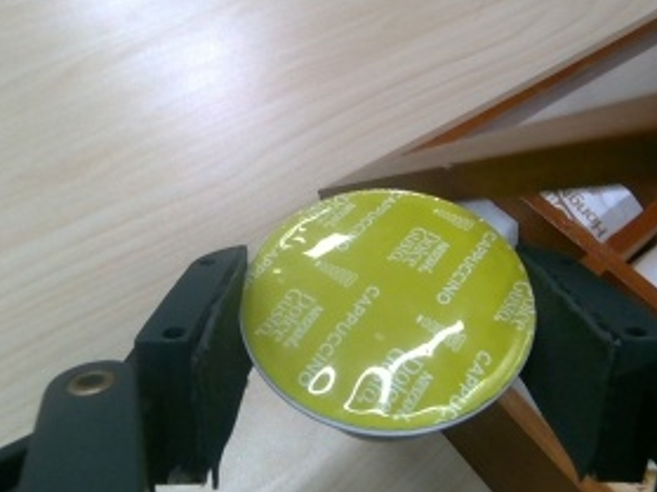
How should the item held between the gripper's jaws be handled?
Grip it gently by the sides so that its thin lid isn't dented or punctured.
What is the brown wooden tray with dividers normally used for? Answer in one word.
Storage
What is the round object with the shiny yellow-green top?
It is a Nescafé Dolce Gusto cappuccino capsule.
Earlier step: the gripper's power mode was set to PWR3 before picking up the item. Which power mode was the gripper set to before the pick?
The gripper was set to power mode PWR3.
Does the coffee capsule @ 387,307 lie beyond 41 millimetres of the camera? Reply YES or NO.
YES
